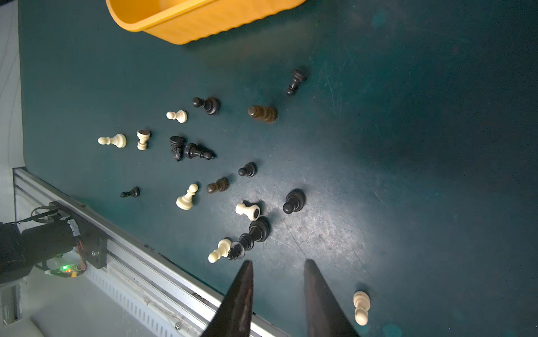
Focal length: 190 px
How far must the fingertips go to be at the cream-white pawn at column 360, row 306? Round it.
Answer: Right now, the cream-white pawn at column 360, row 306 is 0.15m from the gripper tips.
